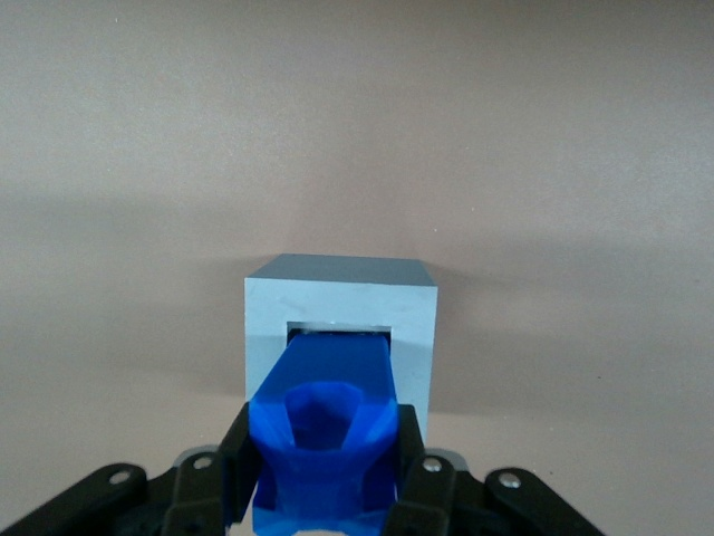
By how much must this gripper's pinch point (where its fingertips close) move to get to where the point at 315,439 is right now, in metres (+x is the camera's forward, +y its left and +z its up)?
(-0.026, 0.004, 0.002)

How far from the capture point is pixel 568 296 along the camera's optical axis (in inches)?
10.89

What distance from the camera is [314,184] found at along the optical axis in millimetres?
268

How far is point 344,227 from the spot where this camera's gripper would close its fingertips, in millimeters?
141

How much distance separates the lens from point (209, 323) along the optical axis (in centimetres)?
28.5

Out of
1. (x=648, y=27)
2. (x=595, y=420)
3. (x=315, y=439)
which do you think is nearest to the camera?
(x=315, y=439)

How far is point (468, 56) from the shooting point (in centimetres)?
25.2

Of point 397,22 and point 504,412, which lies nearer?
point 397,22

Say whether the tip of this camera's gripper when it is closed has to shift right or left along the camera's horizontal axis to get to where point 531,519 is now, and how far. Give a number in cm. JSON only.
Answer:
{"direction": "right", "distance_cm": 4.4}

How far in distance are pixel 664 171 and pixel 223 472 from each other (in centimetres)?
29.1

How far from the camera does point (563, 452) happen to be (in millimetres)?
296

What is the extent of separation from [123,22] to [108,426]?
26.4cm

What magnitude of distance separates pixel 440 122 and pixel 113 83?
200 millimetres

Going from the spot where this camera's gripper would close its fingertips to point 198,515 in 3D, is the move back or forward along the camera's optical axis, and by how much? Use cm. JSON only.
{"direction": "back", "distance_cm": 7.5}

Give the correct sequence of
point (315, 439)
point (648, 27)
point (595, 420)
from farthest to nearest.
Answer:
point (595, 420) > point (648, 27) > point (315, 439)

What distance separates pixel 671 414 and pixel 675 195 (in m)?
0.148

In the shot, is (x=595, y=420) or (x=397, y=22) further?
(x=595, y=420)

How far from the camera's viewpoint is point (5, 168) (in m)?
0.270

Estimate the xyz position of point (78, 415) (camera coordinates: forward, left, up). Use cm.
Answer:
(30.0, 20.0, -10.4)

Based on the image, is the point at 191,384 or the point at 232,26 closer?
the point at 232,26

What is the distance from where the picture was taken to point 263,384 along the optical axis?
14.0 cm

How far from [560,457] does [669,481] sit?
80 millimetres

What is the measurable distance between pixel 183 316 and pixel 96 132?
0.417 feet

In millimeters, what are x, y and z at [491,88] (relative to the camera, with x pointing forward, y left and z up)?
(255, -77, 107)

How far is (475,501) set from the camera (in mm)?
99

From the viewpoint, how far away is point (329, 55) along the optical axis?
0.254 metres

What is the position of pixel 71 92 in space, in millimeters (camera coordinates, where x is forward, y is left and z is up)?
(261, 178, 108)
